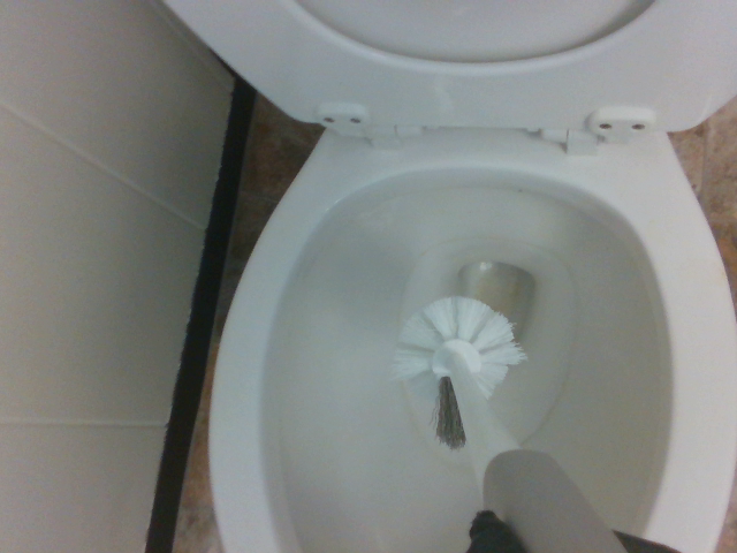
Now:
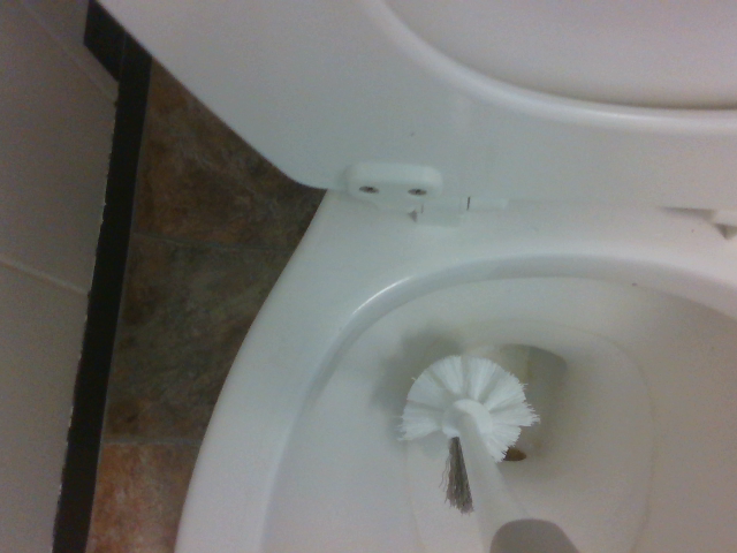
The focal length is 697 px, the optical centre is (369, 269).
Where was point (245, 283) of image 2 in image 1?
hidden
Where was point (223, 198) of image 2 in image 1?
hidden
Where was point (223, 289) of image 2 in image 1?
hidden
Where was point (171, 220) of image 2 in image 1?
[268, 183]
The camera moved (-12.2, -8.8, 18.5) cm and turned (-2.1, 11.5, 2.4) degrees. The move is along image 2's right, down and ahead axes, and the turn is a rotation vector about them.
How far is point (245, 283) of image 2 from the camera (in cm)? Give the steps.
In image 1: hidden, so can't triangulate
Depth ≈ 67.7 cm
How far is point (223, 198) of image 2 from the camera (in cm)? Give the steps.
In image 1: hidden, so can't triangulate
Depth ≈ 68.1 cm
